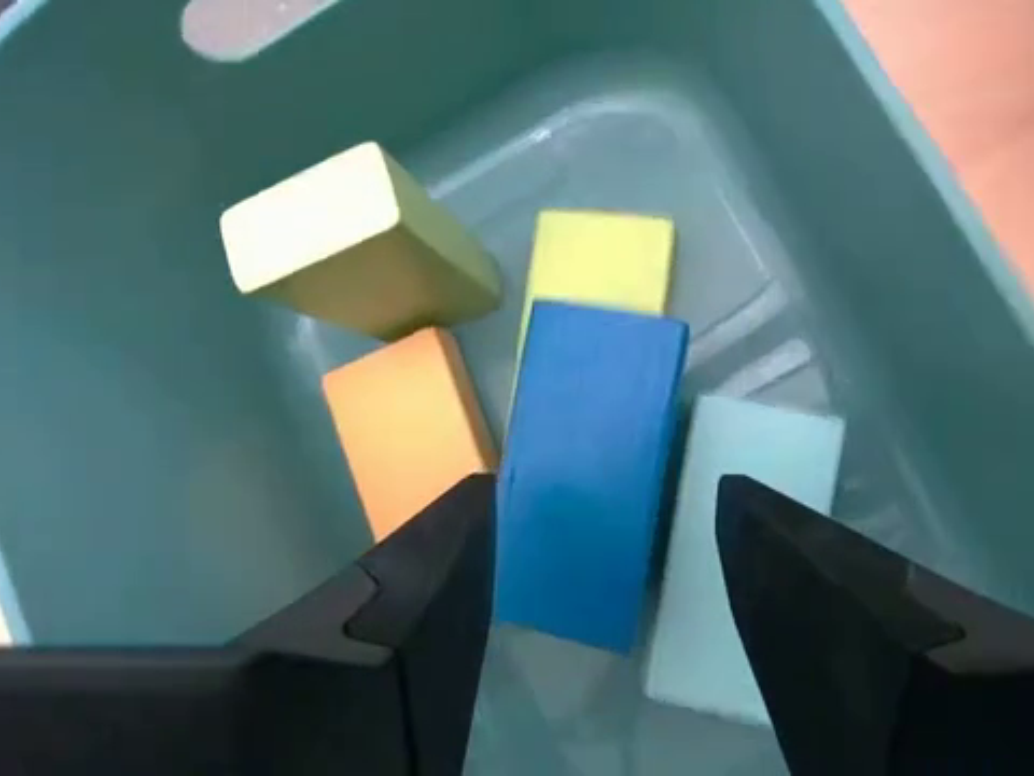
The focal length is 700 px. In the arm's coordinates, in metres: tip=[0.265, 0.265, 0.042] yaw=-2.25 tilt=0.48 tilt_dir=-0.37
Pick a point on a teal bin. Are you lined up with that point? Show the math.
Teal bin: at (709, 111)
Spot straight below the gripper: (611, 510)
Error right in the picture ≈ 0.021 m
Error up in the picture ≈ 0.085 m
Picture right, in the arm's axes = (cos(yaw), sin(yaw)) = (cos(-2.25), sin(-2.25)) = (-0.628, -0.778)
Picture up, in the arm's axes = (-sin(yaw), cos(yaw)) = (0.778, -0.628)
Move = error right * picture right + error up * picture up = 0.021 * (-0.628, -0.778) + 0.085 * (0.778, -0.628) = (0.053, -0.070) m
Target = tip + move = (0.265, 0.265) + (0.053, -0.070) = (0.318, 0.195) m
Length of the move = sqrt(0.053^2 + (-0.070)^2) = 0.088 m
Lined up (within 0.02 m)? 0.088 >= 0.02, so no
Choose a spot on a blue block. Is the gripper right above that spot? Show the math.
Blue block: at (593, 417)
Spot straight below the gripper: (611, 510)
Error right in the picture ≈ -0.003 m
Error up in the picture ≈ 0.017 m
Picture right, in the arm's axes = (cos(yaw), sin(yaw)) = (cos(-2.25), sin(-2.25)) = (-0.628, -0.778)
Picture up, in the arm's axes = (-sin(yaw), cos(yaw)) = (0.778, -0.628)
Move = error right * picture right + error up * picture up = -0.003 * (-0.628, -0.778) + 0.017 * (0.778, -0.628) = (0.015, -0.008) m
Target = tip + move = (0.265, 0.265) + (0.015, -0.008) = (0.280, 0.257) m
Length of the move = sqrt(0.015^2 + (-0.008)^2) = 0.017 m
Lined up (within 0.02 m)? 0.017 < 0.02, so yes
